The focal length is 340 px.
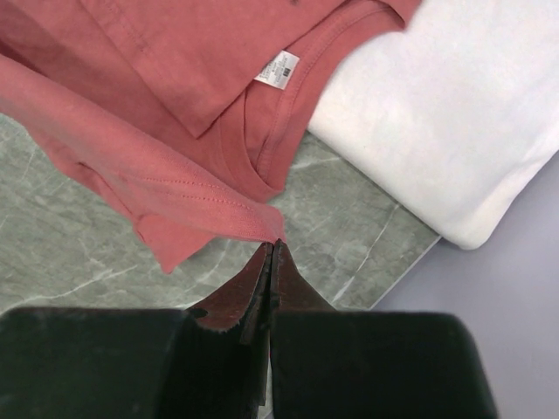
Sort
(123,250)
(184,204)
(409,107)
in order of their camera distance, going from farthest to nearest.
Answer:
(123,250) → (409,107) → (184,204)

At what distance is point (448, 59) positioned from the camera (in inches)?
10.85

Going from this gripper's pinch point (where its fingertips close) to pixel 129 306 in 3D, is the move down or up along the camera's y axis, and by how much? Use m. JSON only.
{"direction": "down", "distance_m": 0.074}

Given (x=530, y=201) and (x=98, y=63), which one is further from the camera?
(x=530, y=201)

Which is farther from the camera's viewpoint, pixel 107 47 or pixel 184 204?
pixel 107 47

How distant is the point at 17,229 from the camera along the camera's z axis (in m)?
0.283

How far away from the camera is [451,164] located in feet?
0.977

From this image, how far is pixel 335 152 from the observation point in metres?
0.308

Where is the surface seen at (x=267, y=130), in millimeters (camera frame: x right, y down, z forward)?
(-15, -60, 267)

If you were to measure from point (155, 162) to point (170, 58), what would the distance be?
135 millimetres

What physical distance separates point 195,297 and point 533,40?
0.369 meters

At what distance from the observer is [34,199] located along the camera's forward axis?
0.279 metres

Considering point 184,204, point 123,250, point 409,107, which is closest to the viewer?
point 184,204

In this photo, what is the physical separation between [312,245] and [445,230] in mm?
126

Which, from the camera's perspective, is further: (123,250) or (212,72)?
(123,250)

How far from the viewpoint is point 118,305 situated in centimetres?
31.5

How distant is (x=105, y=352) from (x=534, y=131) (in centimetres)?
36.9

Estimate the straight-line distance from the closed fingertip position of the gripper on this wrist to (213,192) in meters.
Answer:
0.038

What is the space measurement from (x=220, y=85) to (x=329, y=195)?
134 mm

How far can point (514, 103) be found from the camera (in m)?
0.292

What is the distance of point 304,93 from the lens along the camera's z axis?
0.255m

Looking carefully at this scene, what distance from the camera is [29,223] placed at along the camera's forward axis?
0.283 m

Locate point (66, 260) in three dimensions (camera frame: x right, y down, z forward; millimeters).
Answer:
(-191, 46, 297)

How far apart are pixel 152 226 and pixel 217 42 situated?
0.145m

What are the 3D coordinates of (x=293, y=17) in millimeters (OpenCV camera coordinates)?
(5, -133, 239)

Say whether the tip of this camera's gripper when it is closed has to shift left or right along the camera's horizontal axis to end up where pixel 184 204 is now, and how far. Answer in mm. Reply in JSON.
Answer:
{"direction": "left", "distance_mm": 42}

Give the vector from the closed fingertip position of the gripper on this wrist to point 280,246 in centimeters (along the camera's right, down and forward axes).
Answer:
(0.3, -0.3, -1.2)
